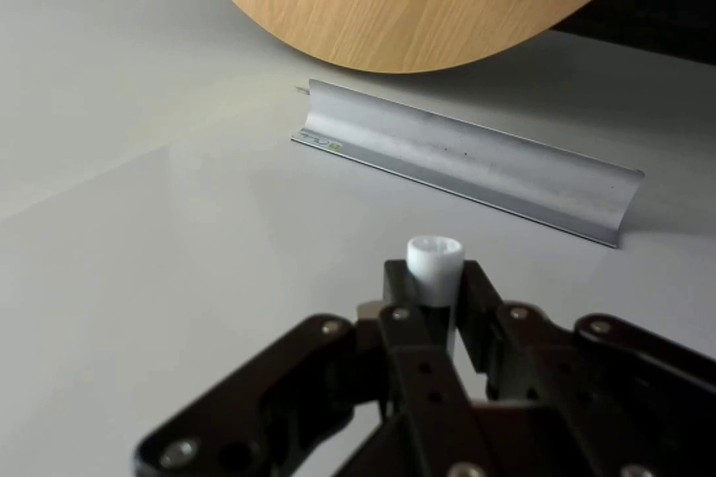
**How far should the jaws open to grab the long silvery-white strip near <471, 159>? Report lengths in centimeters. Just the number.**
6.3

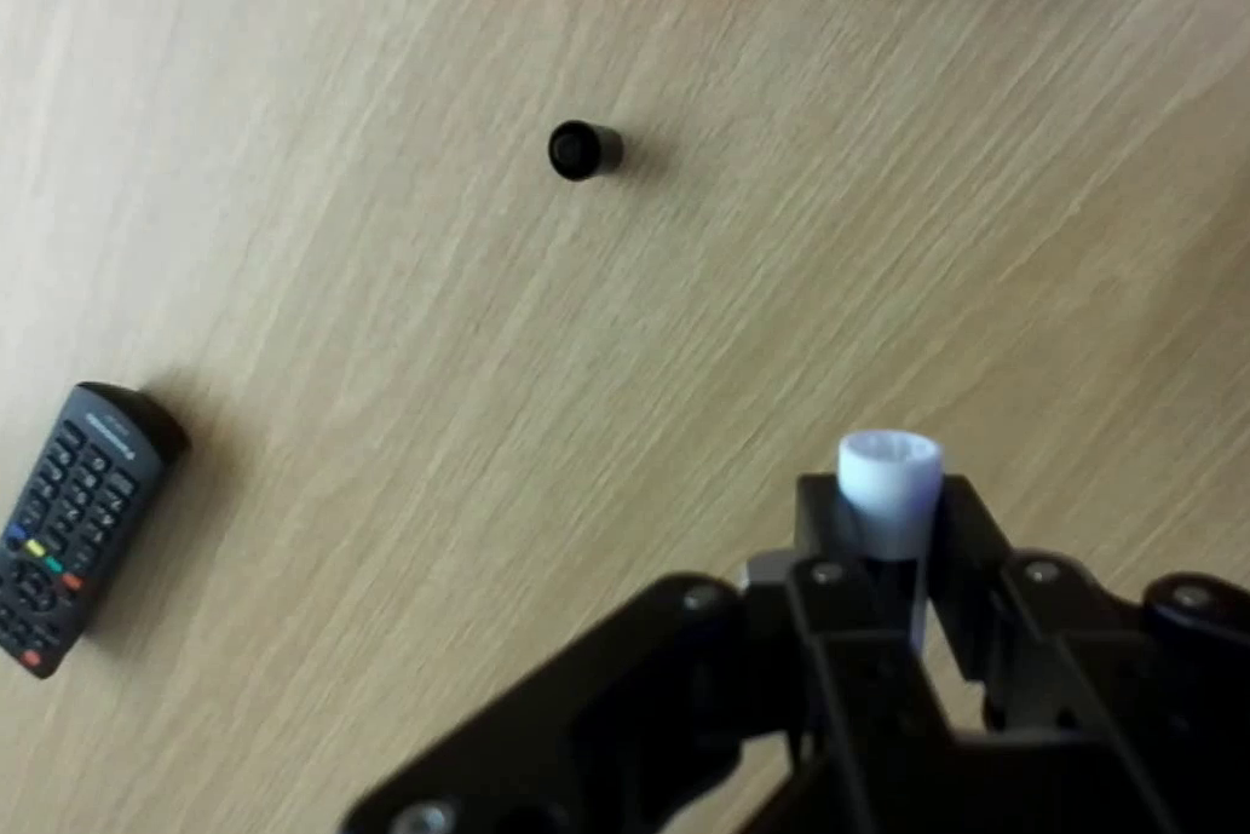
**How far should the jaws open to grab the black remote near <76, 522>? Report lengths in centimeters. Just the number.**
5.2

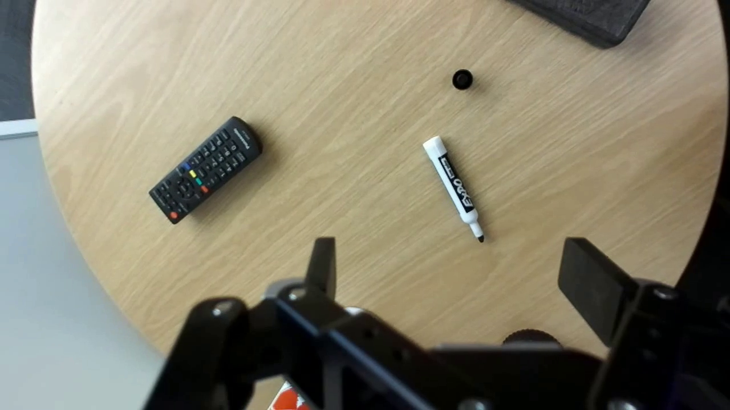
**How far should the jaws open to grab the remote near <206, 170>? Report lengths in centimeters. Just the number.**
5.0

